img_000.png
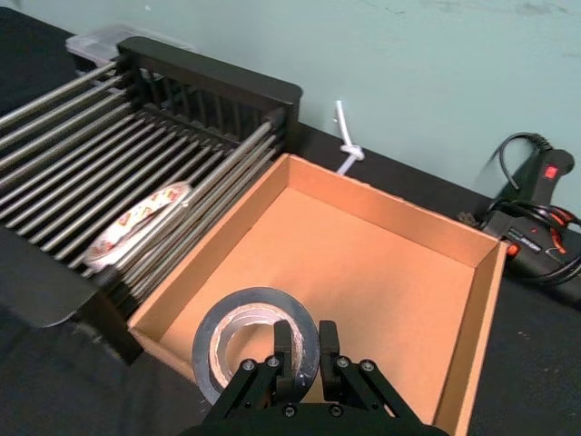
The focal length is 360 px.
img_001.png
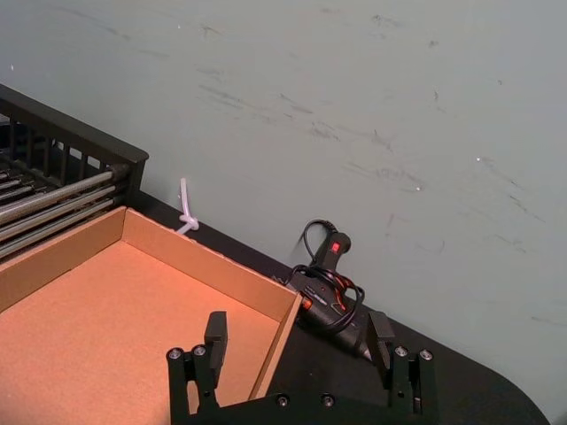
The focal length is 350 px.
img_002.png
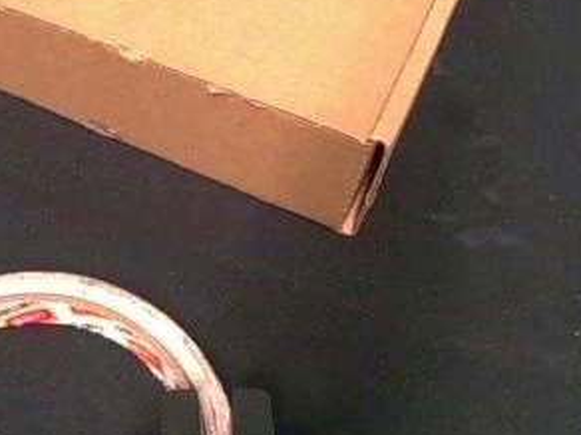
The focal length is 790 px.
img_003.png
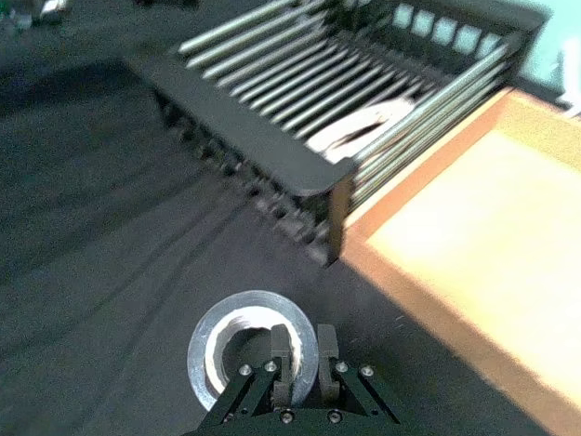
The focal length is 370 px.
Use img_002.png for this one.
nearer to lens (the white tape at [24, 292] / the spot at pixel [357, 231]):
the white tape at [24, 292]
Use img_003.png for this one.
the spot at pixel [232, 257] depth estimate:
26.4 cm
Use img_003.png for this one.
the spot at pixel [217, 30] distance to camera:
32.4 cm
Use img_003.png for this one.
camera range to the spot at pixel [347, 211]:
22.4 cm
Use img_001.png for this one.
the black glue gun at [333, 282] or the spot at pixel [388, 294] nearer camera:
the black glue gun at [333, 282]
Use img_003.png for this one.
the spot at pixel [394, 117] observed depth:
29.5 cm
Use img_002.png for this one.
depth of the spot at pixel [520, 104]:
26.3 cm
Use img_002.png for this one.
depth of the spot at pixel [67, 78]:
21.7 cm
